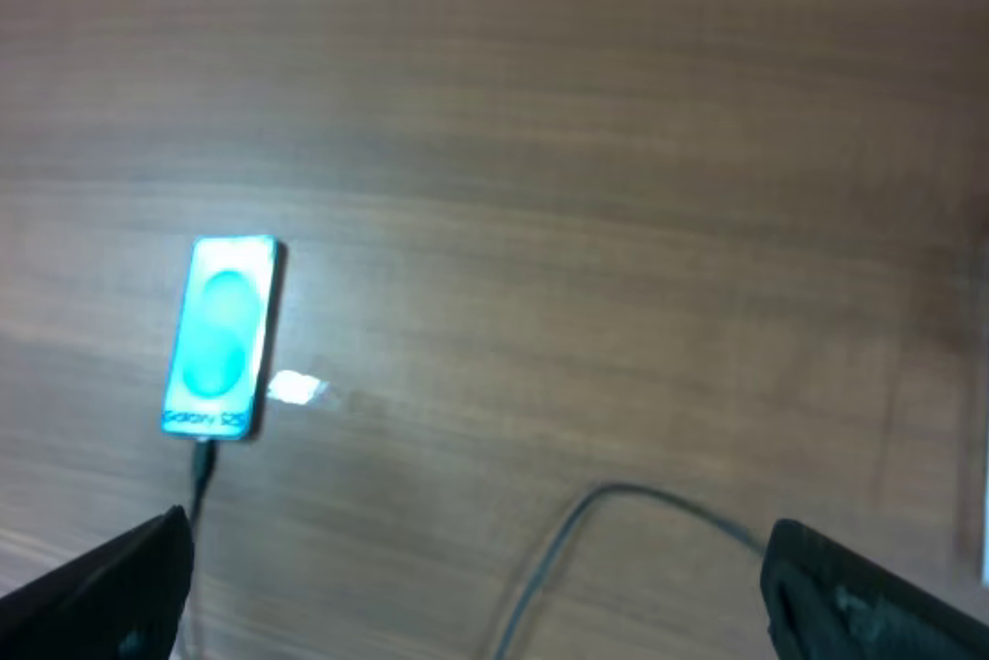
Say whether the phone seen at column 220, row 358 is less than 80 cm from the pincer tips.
yep

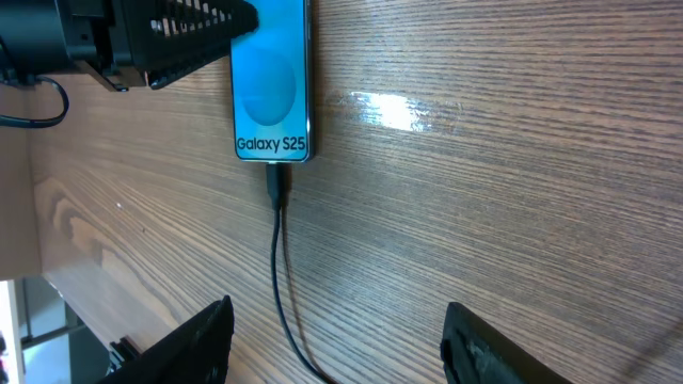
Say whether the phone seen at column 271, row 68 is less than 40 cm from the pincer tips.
yep

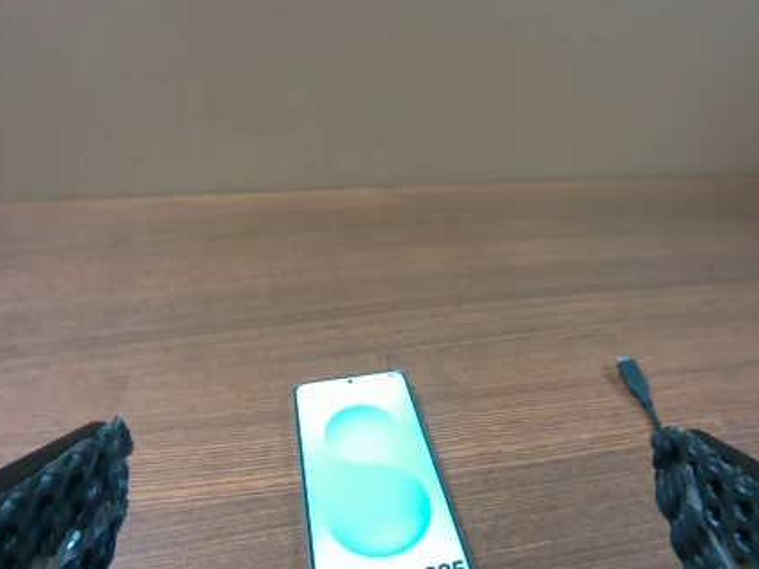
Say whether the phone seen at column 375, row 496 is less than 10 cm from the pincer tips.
nope

